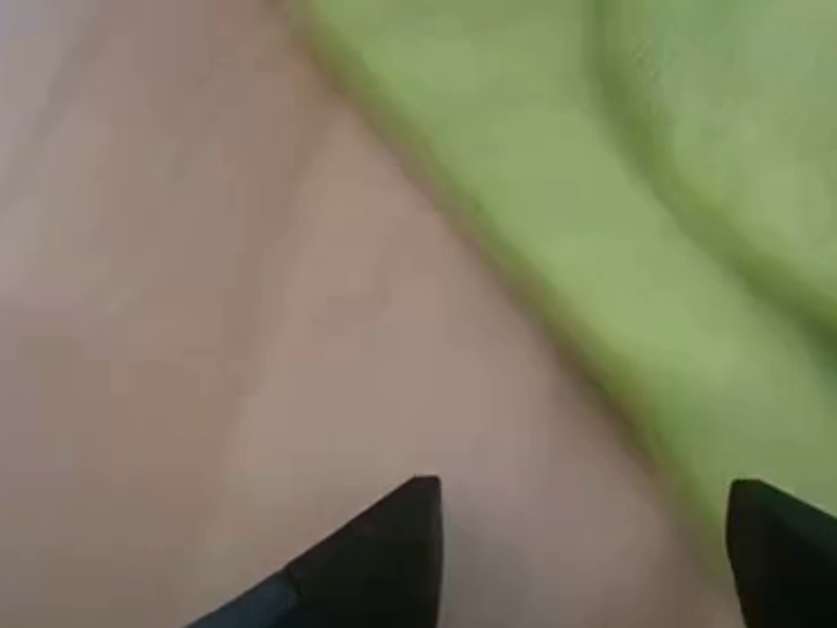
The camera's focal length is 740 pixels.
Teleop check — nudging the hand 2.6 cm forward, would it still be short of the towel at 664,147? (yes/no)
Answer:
yes
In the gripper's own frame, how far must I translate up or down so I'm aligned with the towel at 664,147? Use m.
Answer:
0.053 m up
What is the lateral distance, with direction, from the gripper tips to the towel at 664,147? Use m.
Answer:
0.019 m right
